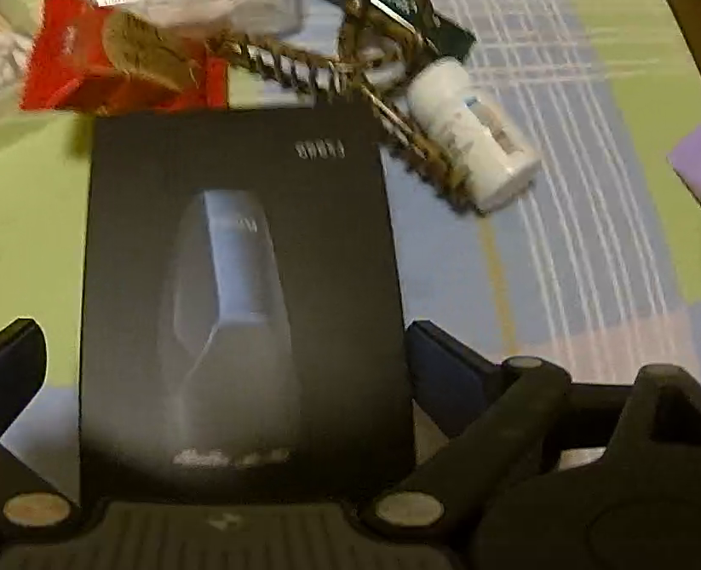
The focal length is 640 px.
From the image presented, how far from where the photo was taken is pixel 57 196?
0.647 ft

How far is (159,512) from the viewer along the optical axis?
0.063 meters

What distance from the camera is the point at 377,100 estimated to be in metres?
0.202

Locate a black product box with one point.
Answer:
[246, 297]

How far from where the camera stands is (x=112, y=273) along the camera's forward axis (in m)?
0.141

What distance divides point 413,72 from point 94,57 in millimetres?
110

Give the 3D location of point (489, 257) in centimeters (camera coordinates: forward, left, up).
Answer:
(21.1, -4.7, 0.8)

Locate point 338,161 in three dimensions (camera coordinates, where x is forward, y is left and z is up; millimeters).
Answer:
(159, 3, 31)

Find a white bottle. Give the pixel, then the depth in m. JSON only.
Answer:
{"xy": [468, 135], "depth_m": 0.196}

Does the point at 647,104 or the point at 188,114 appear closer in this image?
the point at 188,114

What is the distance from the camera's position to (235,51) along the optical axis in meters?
0.216

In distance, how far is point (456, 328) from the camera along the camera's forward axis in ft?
0.664

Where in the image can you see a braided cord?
[323, 67]

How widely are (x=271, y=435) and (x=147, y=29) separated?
137 millimetres

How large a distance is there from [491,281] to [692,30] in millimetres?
164

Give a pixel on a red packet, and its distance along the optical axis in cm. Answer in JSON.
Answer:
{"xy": [118, 59], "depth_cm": 17.7}

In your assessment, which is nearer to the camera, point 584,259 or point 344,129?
point 344,129

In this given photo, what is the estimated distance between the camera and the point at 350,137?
0.162 m

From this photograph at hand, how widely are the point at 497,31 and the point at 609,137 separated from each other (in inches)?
2.46

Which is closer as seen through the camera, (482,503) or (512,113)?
(482,503)

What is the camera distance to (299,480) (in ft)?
0.433
